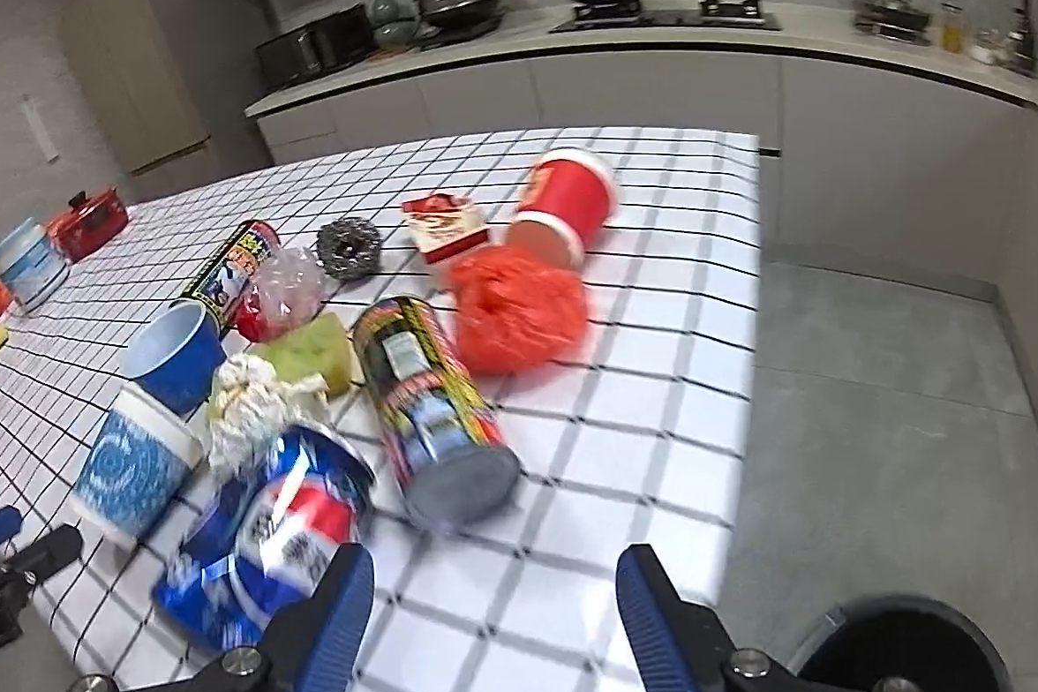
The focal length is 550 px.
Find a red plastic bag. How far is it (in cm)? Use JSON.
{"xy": [522, 312], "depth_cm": 28.0}
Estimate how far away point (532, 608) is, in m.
0.209
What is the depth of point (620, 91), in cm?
140.7
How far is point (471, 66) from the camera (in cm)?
151.7
